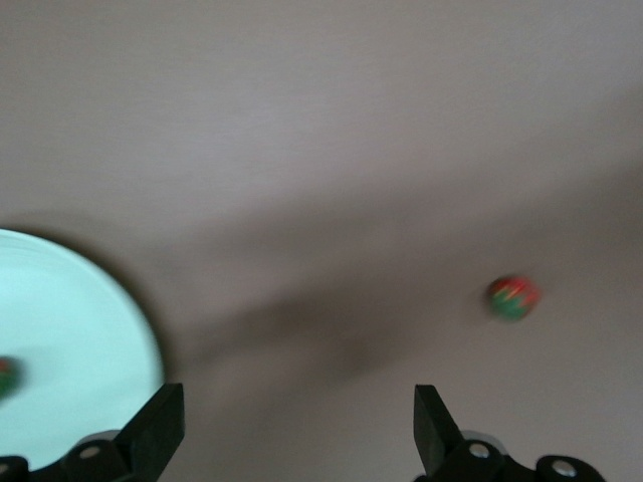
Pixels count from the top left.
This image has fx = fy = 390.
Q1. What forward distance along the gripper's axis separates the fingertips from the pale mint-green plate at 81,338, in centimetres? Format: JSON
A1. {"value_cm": 9.6}

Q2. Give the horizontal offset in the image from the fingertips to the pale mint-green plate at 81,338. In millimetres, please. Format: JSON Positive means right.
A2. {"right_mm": -154}

